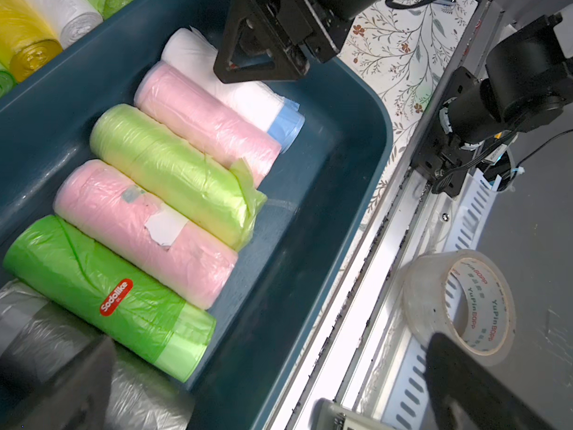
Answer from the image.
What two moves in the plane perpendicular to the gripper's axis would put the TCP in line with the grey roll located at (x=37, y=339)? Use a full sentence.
Aligning the claw with the grey roll located at (x=37, y=339) in the tool frame takes 5.6in left and 3.4in down.
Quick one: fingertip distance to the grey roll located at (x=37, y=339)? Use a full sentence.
The gap from the gripper tips to the grey roll located at (x=37, y=339) is around 7.1in.
